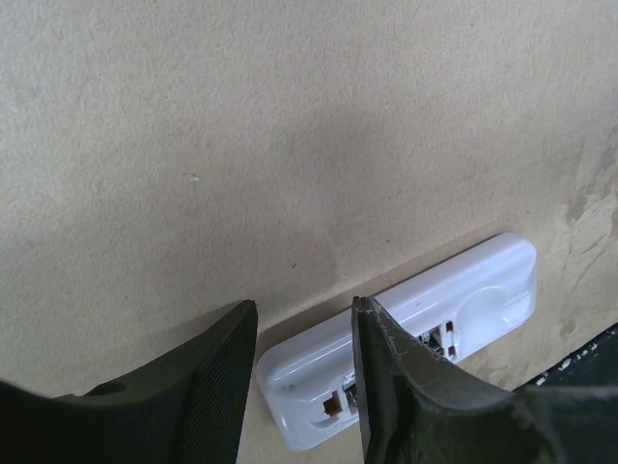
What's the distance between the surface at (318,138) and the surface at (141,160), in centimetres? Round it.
Just about 6 cm.
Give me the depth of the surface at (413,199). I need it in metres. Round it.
About 0.16 m from the camera.
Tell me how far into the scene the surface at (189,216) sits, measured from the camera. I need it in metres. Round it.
I'd say 0.13 m.
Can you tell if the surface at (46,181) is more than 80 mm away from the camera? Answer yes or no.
yes
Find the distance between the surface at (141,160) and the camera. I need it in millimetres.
Somewhere near 122 mm.
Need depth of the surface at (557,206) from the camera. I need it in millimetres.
I'd estimate 199 mm.
